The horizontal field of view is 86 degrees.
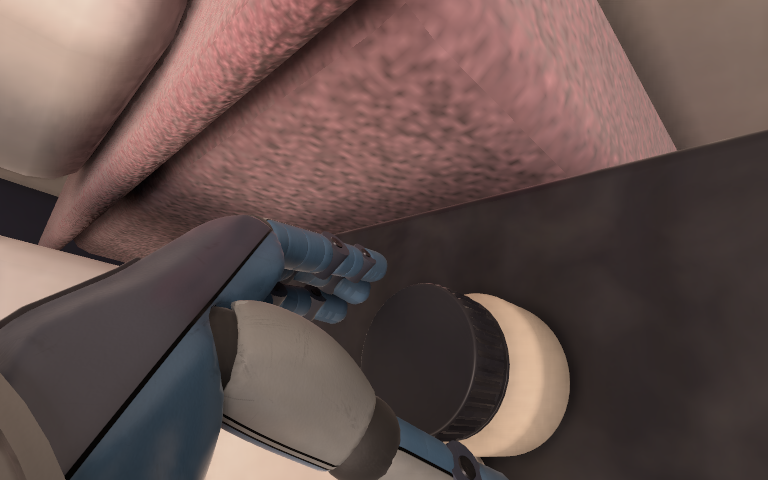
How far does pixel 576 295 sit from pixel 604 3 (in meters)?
0.446

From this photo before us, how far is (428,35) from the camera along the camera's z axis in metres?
0.235

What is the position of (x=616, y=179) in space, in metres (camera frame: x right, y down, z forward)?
(0.105, -0.027, 0.185)

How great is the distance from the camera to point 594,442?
15.7 cm

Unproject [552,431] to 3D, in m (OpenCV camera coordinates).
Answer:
(0.067, 0.076, 0.163)

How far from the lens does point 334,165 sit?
0.380 meters

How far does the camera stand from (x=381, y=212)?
469mm

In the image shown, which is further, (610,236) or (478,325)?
(610,236)

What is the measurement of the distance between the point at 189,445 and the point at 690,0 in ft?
2.008

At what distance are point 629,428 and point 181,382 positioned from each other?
6.21 inches

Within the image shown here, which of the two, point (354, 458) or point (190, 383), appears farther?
point (354, 458)

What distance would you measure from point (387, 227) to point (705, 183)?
0.586 ft

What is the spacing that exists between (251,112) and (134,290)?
0.980ft

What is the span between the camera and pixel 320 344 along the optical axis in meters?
0.083

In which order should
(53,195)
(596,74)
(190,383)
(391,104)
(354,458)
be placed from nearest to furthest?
1. (190,383)
2. (354,458)
3. (391,104)
4. (596,74)
5. (53,195)

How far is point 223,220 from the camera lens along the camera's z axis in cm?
10.9

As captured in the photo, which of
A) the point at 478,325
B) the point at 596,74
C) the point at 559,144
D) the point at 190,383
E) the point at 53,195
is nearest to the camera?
the point at 190,383

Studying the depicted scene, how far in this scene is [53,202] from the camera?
4.599 ft

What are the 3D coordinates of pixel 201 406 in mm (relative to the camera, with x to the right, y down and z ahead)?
(-29, 26, 65)

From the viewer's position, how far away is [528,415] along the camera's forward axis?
5.84 inches

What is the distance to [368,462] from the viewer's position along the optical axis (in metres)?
0.085

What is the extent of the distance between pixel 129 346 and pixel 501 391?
12.0cm

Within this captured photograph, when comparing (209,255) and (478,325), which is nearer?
(209,255)
